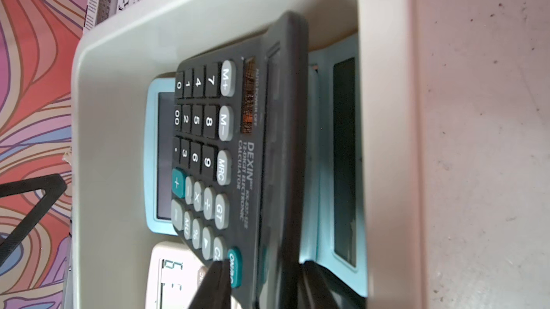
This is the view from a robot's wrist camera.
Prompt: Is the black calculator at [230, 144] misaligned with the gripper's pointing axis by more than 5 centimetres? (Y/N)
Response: N.

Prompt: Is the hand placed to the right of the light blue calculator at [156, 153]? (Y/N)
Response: Y.

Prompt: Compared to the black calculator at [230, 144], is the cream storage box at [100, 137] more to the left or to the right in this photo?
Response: left

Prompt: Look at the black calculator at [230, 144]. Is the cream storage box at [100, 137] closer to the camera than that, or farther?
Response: farther

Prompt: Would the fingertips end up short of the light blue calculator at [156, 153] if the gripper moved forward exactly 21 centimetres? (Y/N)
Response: N.

